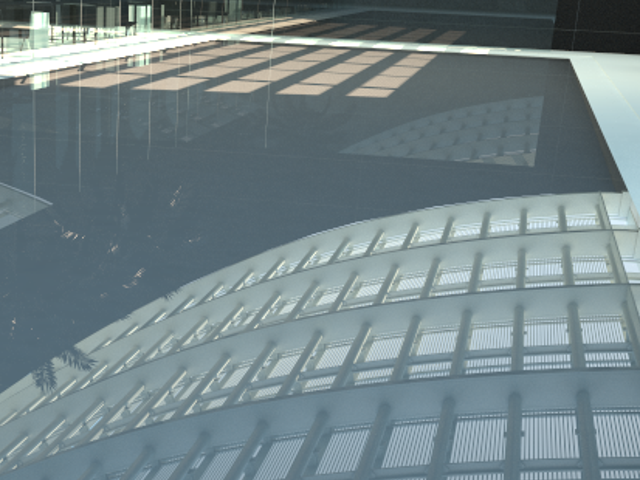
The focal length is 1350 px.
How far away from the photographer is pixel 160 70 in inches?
972

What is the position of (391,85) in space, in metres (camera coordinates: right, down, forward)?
(1.12, -2.41, 23.84)

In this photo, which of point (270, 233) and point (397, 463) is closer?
point (397, 463)

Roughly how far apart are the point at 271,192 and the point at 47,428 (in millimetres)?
6508

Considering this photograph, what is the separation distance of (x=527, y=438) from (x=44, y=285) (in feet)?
10.7

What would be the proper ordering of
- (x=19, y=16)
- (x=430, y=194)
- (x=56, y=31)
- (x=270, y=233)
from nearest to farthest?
(x=270, y=233) → (x=430, y=194) → (x=19, y=16) → (x=56, y=31)

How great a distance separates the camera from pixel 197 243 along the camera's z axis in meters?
9.21

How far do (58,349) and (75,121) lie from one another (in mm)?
9991

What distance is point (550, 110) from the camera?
20712 millimetres

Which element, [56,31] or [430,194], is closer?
[430,194]

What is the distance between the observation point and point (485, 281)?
8.58m

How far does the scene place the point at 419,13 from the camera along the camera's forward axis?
37118 mm

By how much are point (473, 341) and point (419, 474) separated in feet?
6.97

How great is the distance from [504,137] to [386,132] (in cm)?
138

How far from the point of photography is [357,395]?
5957mm

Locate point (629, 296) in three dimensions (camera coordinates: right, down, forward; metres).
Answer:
(1.82, 0.35, 8.39)

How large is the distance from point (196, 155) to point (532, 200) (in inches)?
136

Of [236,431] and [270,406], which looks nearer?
[236,431]

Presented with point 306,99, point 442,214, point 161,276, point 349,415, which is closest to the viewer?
point 349,415

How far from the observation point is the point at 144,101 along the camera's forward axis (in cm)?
1893

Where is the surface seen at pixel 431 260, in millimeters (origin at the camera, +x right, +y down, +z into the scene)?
(716, 148, 9112)

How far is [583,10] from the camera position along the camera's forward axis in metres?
37.9

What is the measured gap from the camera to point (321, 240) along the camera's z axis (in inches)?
377
